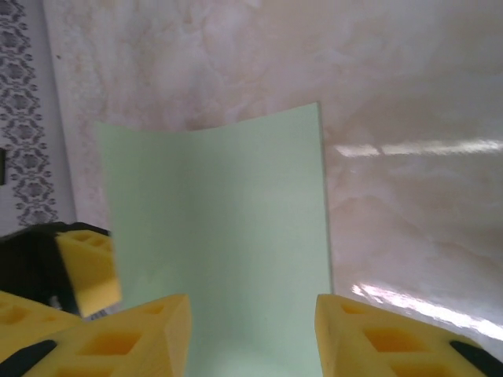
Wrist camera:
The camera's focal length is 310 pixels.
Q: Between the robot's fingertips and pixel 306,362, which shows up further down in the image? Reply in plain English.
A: Pixel 306,362 is further down in the image.
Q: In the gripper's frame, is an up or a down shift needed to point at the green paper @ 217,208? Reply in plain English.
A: To aim directly at the green paper @ 217,208, the end effector must shift, in its own frame, down.
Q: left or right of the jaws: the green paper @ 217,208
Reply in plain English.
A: Aligning the TCP with the green paper @ 217,208 requires a shift to the left.
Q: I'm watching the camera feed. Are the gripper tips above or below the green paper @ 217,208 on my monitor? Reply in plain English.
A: The gripper tips appear below the green paper @ 217,208 in the photo.
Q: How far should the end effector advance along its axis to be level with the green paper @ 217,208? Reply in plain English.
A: Ignoring sideways offset, the green paper @ 217,208 is ahead of the fingertips along the tool axis by 0.119 m.
